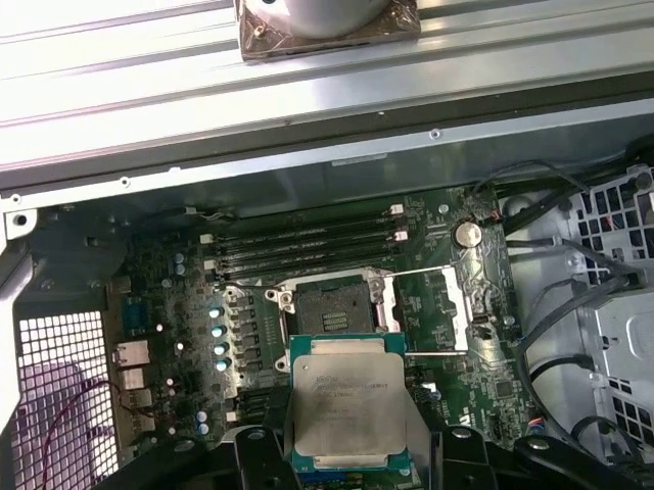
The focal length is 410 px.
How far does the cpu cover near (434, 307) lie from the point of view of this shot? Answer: Around 12.5 in.
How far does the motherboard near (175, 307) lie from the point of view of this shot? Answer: Around 12.7 in.
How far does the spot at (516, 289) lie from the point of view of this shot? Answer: Around 13.0 in.
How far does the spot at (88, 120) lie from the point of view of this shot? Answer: Around 14.1 in.
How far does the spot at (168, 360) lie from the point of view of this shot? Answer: Around 12.6 in.
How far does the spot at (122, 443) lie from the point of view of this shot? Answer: Around 11.2 in.
